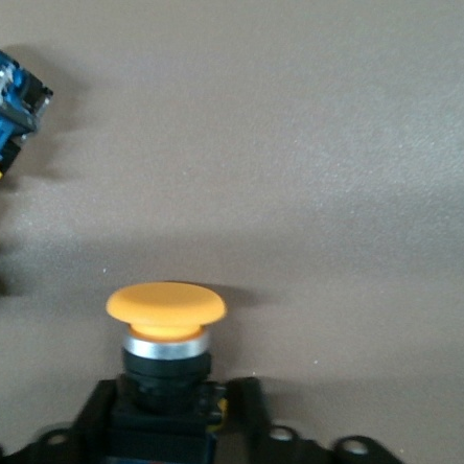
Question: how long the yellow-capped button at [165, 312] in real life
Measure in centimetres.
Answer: 3.8cm

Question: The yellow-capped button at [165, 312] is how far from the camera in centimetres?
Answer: 12.6cm

